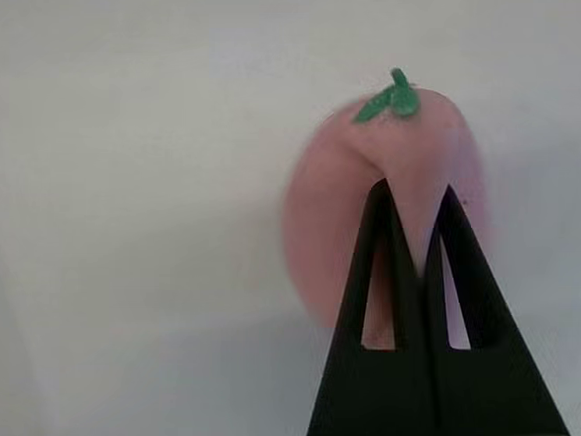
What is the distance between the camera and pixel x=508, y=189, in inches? About 6.3 in.
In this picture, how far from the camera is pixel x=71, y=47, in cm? About 15.8 cm.
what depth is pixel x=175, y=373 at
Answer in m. About 0.164 m.
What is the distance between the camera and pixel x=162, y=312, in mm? About 163 mm.
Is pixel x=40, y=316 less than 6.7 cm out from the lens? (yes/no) No.
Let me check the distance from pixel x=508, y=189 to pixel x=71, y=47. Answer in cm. About 14.3 cm.
